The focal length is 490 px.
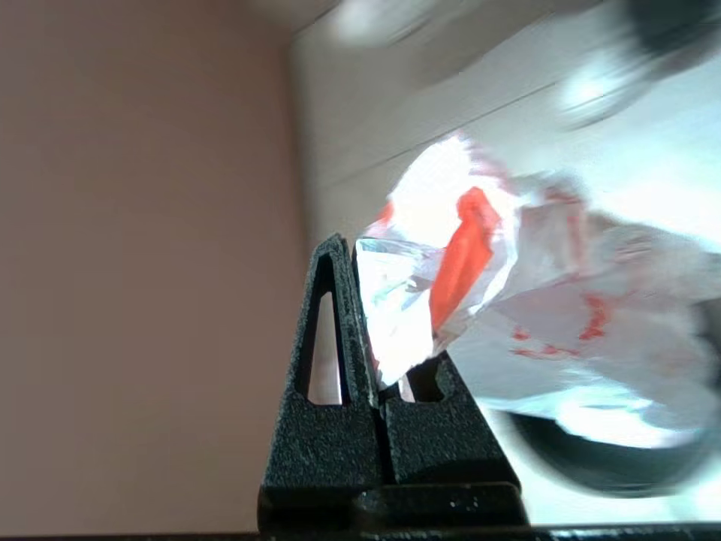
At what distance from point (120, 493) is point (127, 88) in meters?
0.779

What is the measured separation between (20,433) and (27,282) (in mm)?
233

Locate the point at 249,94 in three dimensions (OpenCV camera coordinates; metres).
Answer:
(-0.292, -0.458, 1.242)

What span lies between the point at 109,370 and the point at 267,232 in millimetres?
506

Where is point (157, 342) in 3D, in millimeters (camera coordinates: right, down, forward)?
(-386, 136, 884)

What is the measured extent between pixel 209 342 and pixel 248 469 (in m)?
0.274

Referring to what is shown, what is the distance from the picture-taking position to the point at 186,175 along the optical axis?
3.378ft

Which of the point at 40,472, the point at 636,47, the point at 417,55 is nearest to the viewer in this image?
the point at 40,472

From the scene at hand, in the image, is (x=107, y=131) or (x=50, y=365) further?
(x=107, y=131)

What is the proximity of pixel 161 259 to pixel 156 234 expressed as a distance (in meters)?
0.052

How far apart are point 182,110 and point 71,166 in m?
0.310

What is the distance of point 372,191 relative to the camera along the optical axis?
1156 mm

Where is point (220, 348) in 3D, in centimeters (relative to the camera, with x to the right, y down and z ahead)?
(-29.6, 16.3, 99.2)

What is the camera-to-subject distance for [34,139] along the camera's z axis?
2.588ft

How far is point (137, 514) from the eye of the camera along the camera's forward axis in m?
0.785

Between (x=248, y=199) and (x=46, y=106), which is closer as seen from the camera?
(x=46, y=106)

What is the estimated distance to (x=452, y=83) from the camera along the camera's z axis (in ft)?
3.518

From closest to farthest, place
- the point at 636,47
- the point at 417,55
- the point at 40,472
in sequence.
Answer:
the point at 40,472, the point at 636,47, the point at 417,55

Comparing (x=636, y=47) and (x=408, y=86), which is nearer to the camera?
(x=636, y=47)

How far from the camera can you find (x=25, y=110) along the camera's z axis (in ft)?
2.581

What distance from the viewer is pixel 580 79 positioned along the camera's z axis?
915mm

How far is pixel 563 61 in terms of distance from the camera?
3.076 feet

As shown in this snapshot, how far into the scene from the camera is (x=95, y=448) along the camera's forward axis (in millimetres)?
754
